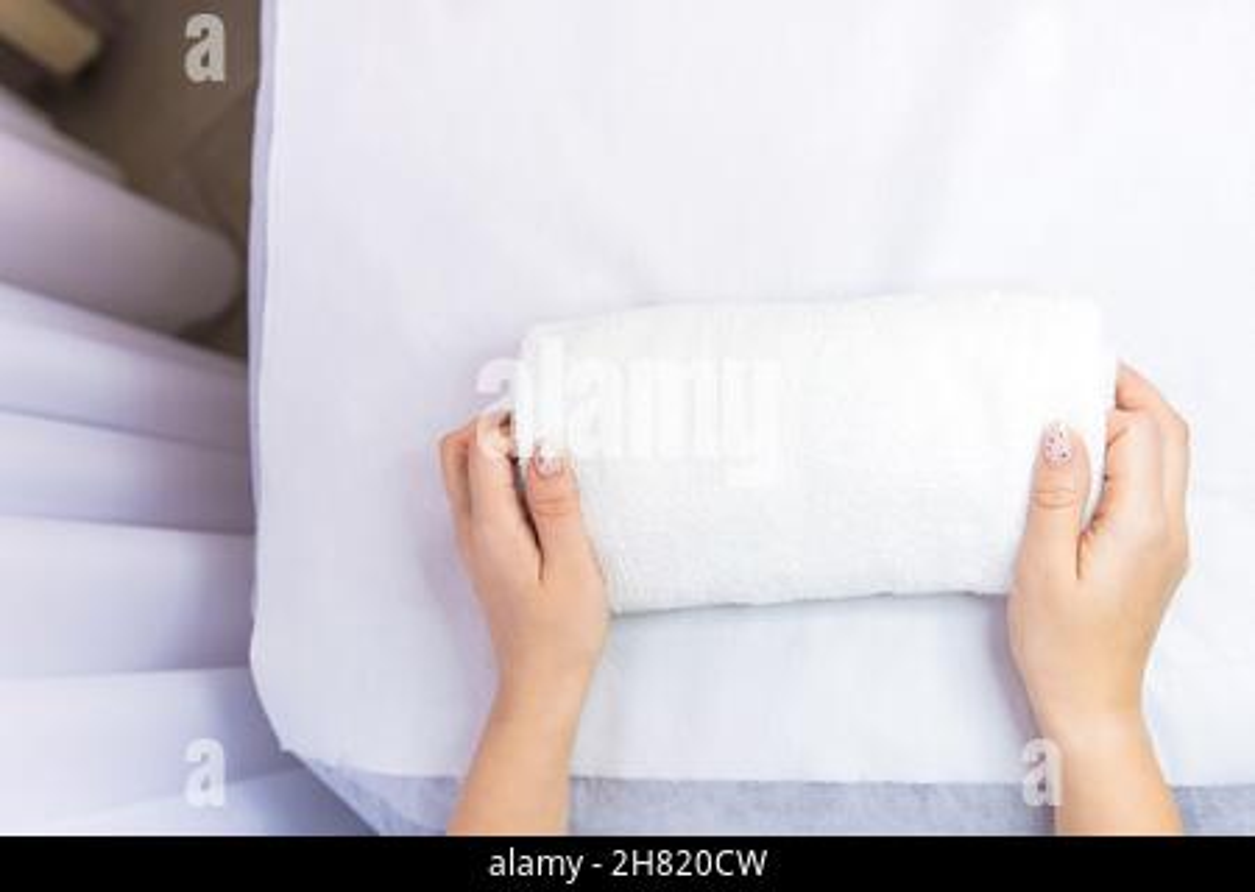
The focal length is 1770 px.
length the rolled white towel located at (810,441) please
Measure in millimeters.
300 mm
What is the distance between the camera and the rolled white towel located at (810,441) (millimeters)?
902 mm
